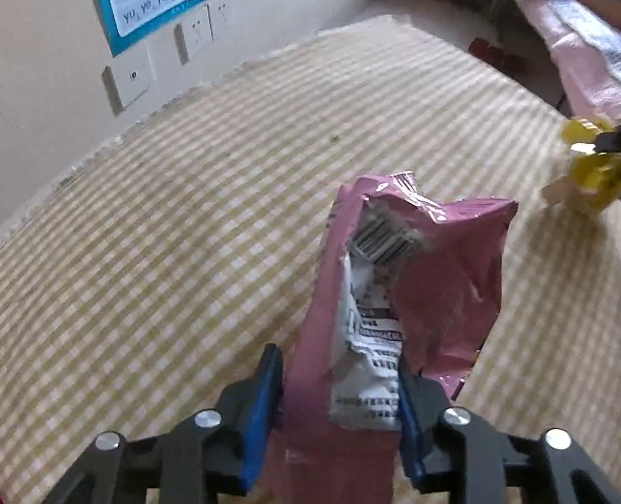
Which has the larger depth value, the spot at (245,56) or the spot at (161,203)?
the spot at (245,56)
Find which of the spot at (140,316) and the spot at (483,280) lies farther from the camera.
the spot at (140,316)
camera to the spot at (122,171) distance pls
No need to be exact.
20 centimetres
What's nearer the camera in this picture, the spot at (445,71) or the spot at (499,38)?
the spot at (445,71)
